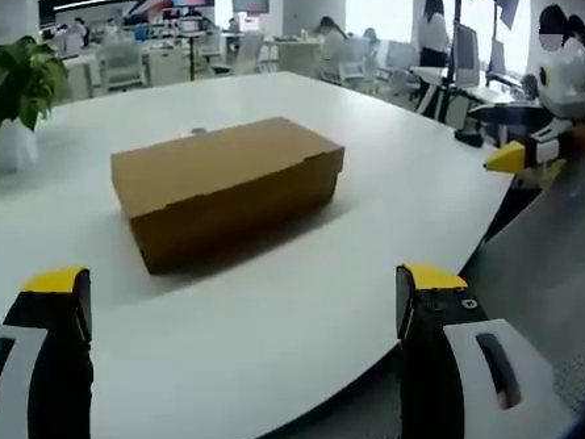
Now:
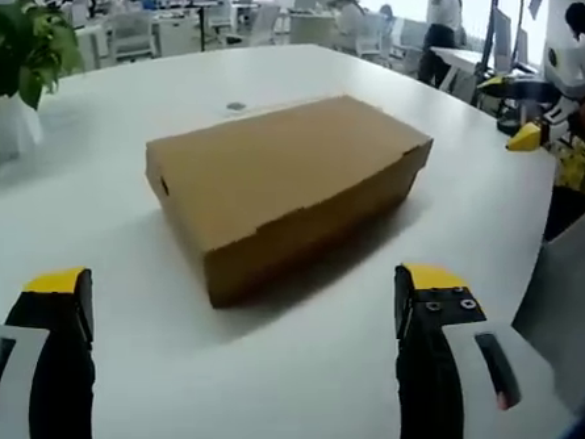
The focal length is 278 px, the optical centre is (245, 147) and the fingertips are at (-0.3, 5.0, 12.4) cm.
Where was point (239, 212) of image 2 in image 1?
[162, 196]
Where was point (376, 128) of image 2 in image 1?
[293, 140]
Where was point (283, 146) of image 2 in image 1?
[207, 155]
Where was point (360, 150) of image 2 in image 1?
[270, 156]
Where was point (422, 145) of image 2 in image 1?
[329, 152]
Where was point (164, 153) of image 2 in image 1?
[122, 161]
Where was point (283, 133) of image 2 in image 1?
[211, 146]
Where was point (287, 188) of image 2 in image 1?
[198, 182]
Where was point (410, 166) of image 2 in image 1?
[326, 171]
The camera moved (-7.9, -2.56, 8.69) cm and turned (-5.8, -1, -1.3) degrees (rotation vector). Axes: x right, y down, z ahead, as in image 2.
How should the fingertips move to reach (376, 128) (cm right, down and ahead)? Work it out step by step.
In image 1: (293, 140)
Lens distortion: too large to triangulate
Depth: about 30.6 cm
Right of the camera: about 15.7 cm
Down from the camera: about -2.3 cm
Offset = (right, down, depth) - fingertips = (15.7, -2.3, 30.6) - (-0.3, 5.0, 12.4) = (16.0, -7.3, 18.2) cm
Between the fingers? no
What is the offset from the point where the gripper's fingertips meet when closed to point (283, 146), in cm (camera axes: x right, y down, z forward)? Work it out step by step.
In image 1: (207, 155)
Lens distortion: small
Corrected for the turn = (207, 155) rotated by (5.8, 1, 1.3) degrees = (212, 126)
Disparity in x = 212 - 283 = -71 px
Pixels from centre = 212 - 245 = -33 px
Depth = (focal length * move right - pixels from centre * move ahead) / disparity = (278 * (-7.9) - (-33) * 8.69) / (-71) = (-2196.2 - (-286.77)) / (-71) = -1909.43 / (-71) = 26.9 cm
Right of the camera = (x - centre x) * depth / focal length = (283 - 245) * 26.9 / 278 = 3.7 cm
Down from the camera = (y - centre y) * depth / focal length = (146 - 147) * 26.9 / 278 = -0.1 cm
Offset = (right, down, depth) - fingertips = (3.7, -0.1, 26.9) - (-0.3, 5.0, 12.4) = (4.0, -5.1, 14.5) cm
Between the fingers? no
